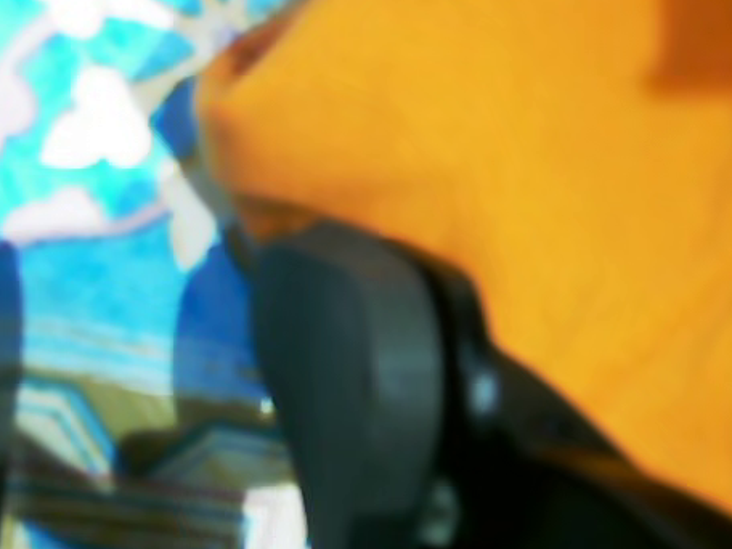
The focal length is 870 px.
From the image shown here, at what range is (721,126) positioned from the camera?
17.1 cm

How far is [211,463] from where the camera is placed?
5.21 inches

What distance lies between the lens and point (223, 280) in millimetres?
129

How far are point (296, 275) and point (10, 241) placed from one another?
0.134ft

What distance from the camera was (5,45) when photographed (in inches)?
4.21

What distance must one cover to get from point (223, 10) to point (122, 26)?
0.015 m

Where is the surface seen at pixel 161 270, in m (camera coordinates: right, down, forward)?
(-0.030, -0.001, 0.123)

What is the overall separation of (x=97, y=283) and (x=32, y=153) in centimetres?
2.0

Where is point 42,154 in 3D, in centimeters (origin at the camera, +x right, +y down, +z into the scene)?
(-4.3, -1.6, 11.2)

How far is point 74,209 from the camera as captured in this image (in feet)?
0.378

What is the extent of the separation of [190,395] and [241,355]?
0.40 inches

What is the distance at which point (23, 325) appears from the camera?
0.113m

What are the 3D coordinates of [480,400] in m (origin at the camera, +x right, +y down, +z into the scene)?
(0.010, 0.012, 0.084)

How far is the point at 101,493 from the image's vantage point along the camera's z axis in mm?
123

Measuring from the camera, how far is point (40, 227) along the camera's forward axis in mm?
113

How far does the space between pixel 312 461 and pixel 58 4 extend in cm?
6.6

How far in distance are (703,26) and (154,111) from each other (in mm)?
97

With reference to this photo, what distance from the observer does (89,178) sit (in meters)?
0.116
